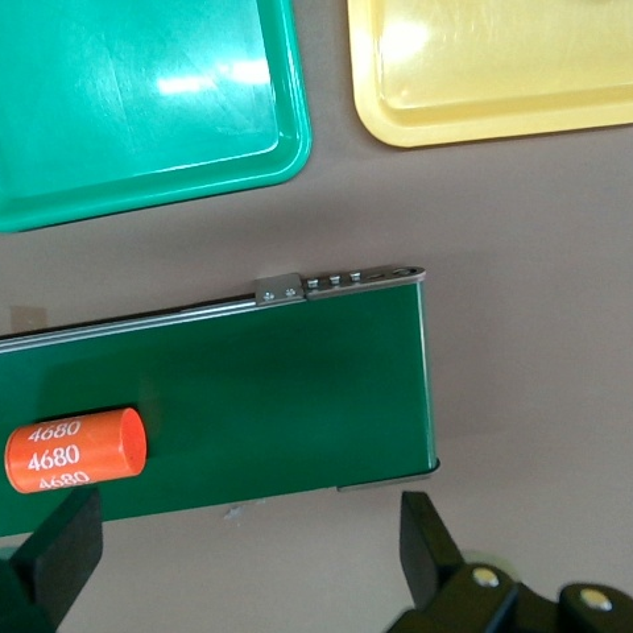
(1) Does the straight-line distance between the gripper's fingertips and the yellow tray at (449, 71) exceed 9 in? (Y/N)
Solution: Y
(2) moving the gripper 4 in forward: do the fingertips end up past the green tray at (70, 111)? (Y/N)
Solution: N
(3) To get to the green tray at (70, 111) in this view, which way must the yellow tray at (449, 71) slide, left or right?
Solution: left
